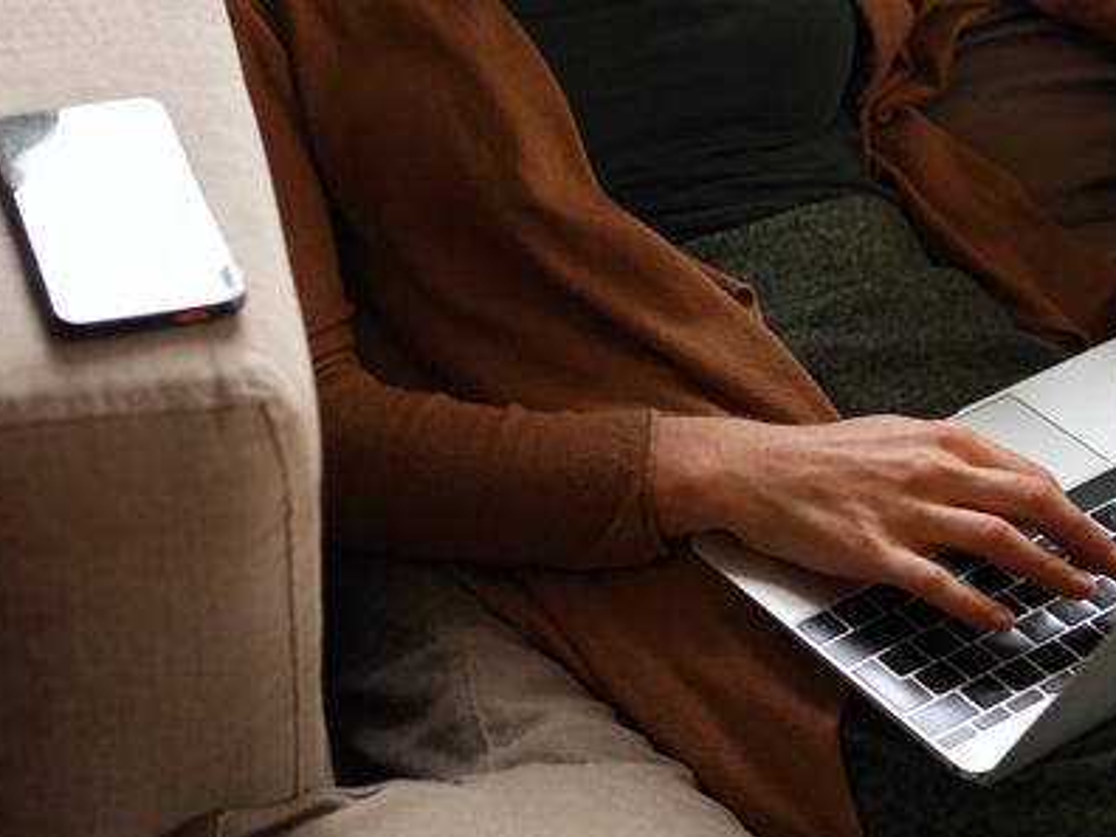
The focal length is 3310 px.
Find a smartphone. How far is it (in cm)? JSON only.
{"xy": [114, 218], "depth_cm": 123.7}
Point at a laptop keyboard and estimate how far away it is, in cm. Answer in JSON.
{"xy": [1049, 624], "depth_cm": 140.1}
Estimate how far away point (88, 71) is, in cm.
129.5
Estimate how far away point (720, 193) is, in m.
1.577
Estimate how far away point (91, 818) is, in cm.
128.3
